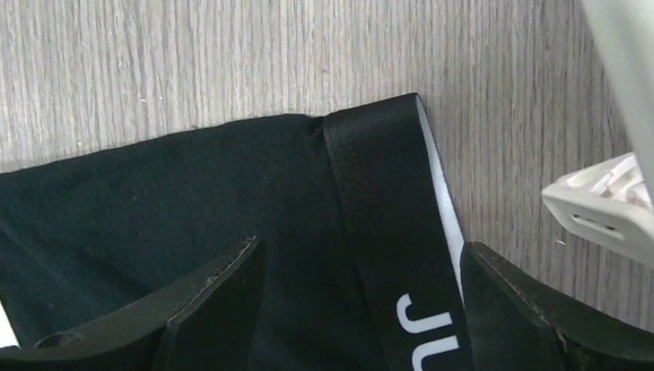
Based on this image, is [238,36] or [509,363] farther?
[238,36]

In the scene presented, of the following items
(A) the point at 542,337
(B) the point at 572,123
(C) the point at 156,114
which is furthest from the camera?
(C) the point at 156,114

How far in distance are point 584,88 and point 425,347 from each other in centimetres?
9.8

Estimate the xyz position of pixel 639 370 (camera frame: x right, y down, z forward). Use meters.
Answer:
(0.033, 0.020, 0.048)

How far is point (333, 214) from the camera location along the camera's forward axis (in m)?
0.161

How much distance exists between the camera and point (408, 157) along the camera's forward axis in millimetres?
153

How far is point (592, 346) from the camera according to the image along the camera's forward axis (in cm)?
6.4

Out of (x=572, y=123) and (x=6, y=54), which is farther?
(x=6, y=54)

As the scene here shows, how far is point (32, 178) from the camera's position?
180 millimetres

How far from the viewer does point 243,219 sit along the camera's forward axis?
16.8cm

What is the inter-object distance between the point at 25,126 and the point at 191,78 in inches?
2.57

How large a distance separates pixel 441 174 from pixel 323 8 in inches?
2.57

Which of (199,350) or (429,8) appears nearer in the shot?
(199,350)

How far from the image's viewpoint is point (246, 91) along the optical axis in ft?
0.544

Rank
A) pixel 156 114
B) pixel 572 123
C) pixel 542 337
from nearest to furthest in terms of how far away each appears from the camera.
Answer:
pixel 542 337 → pixel 572 123 → pixel 156 114

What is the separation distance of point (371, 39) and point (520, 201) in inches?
2.78

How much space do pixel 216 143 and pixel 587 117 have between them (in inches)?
4.72

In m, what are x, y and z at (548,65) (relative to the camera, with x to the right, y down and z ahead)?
(0.069, -0.037, 0.146)

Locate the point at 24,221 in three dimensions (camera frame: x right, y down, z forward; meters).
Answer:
(-0.107, 0.013, 0.181)

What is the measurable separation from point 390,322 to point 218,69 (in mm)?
102

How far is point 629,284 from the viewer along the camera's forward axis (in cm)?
14.8

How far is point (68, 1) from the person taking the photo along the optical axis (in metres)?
0.175

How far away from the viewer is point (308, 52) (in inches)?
6.31
